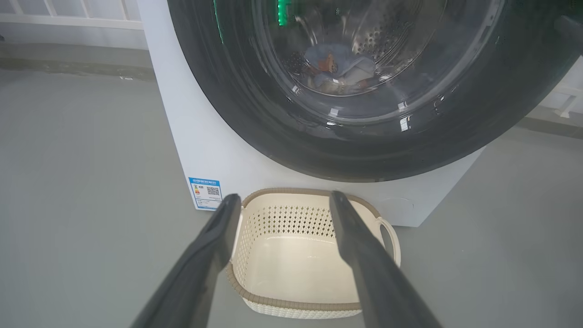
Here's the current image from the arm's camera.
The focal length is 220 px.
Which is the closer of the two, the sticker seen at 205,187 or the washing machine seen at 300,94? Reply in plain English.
Of the two, the sticker seen at 205,187 and the washing machine seen at 300,94, the one nearest the camera is the washing machine.
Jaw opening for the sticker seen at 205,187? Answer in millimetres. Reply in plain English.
The sticker seen at 205,187 is roughly 66 millimetres across.
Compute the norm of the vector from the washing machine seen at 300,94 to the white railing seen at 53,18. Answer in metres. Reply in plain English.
The straight-line distance between the washing machine seen at 300,94 and the white railing seen at 53,18 is 1.268 metres.
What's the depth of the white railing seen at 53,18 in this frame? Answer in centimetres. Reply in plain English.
The white railing seen at 53,18 sits 87.9 centimetres from the camera.
